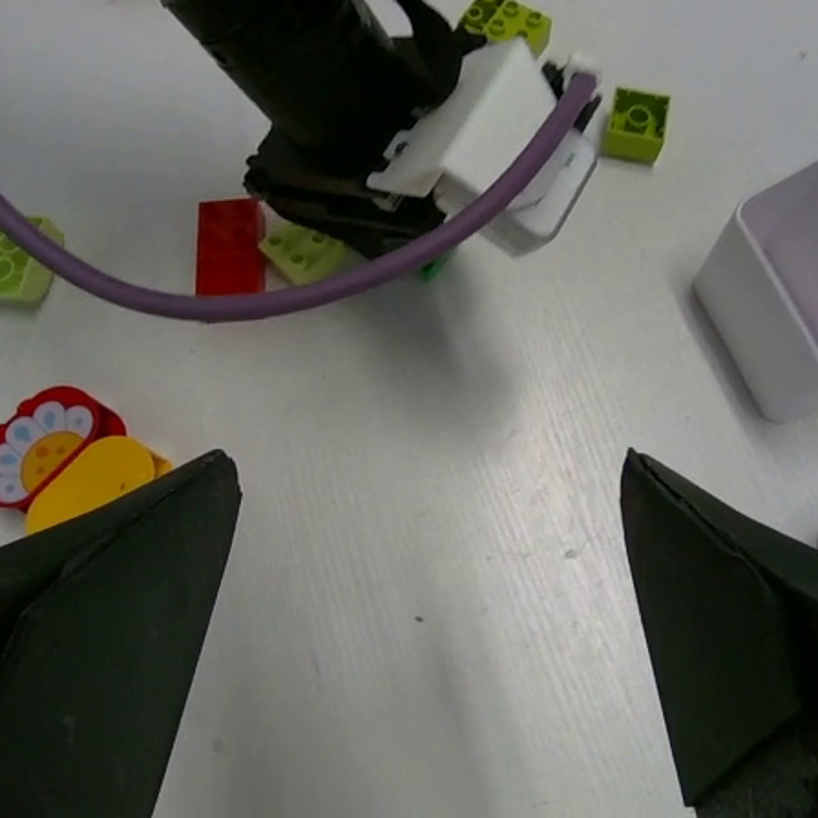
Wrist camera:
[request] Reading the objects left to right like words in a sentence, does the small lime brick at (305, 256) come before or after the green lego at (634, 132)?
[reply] before
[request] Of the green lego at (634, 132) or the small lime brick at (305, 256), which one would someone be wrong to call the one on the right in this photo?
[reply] the small lime brick
